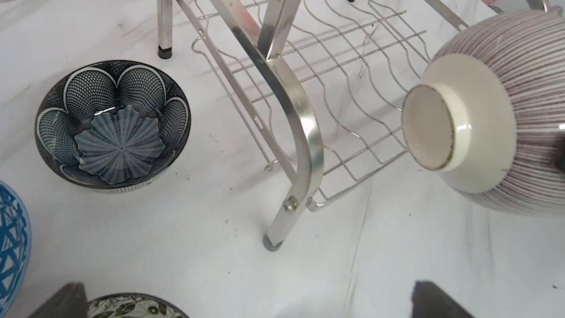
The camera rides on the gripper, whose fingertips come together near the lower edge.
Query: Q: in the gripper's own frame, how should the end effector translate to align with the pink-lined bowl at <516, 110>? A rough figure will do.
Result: 13 cm to the right and 2 cm up
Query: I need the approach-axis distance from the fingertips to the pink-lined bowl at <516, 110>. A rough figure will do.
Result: 8 cm
